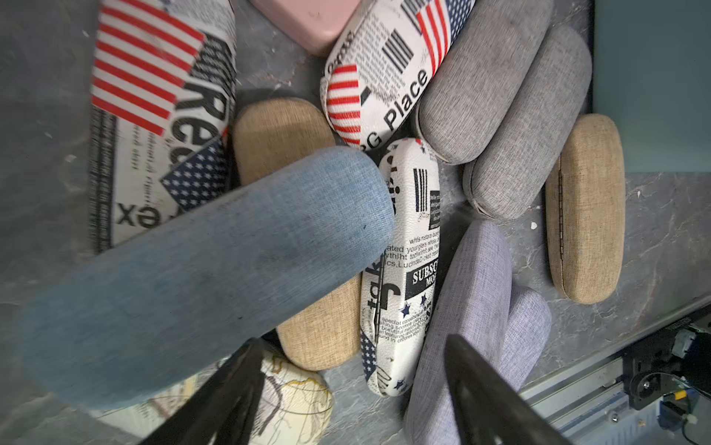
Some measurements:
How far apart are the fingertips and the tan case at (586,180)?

23.6 cm.

